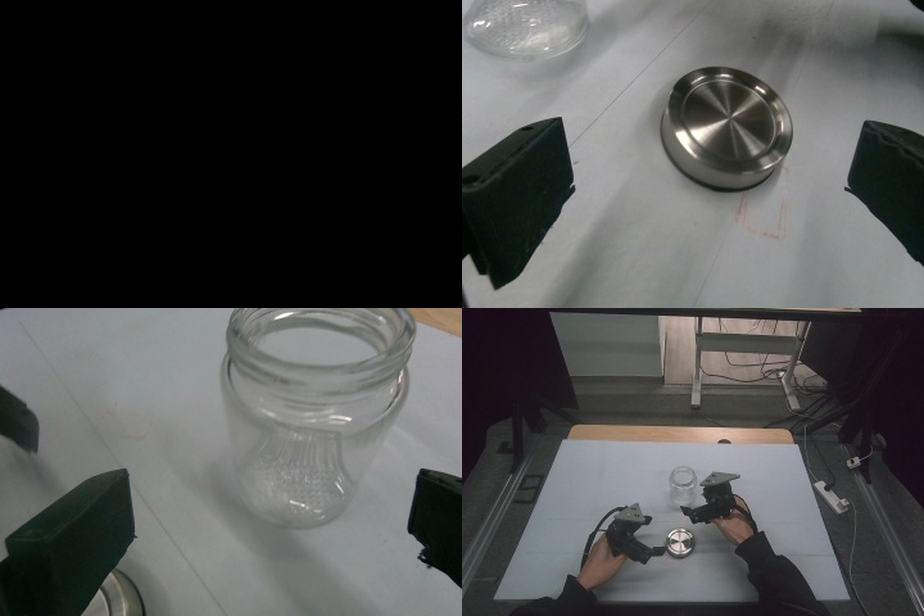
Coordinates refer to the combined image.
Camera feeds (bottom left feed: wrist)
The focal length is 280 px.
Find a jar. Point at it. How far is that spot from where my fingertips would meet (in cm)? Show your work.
Where the fingertips would meet: pixel (266, 478), depth ≈ 11.2 cm
Jar: pixel (317, 417), depth ≈ 20.4 cm
Ahead = object depth - fingertip depth = 20.4 - 11.2 = 9.2 cm
Right of the fingertips ≈ 4.4 cm
Down from the fingertips ≈ -3.9 cm
Total distance = sqrt(ahead^2 + right^2 + down^2) = sqrt(9.2^2 + 4.4^2 + (-3.9)^2) = 10.9 cm
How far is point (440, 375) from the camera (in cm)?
22.3
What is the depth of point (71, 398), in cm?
23.3
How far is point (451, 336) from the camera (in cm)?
25.2
